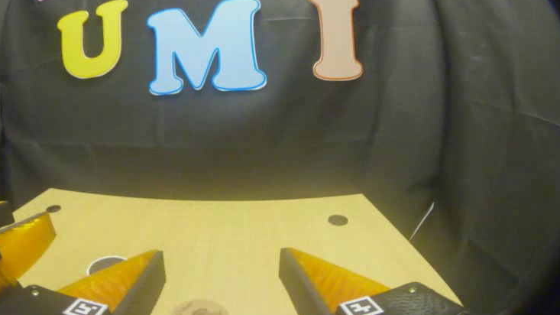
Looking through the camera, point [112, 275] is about 3.6 in away.
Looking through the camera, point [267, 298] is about 14.3 in away.
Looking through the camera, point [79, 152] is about 26.7 in away.
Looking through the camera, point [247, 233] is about 22.1 in away.
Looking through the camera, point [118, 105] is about 25.6 in away.
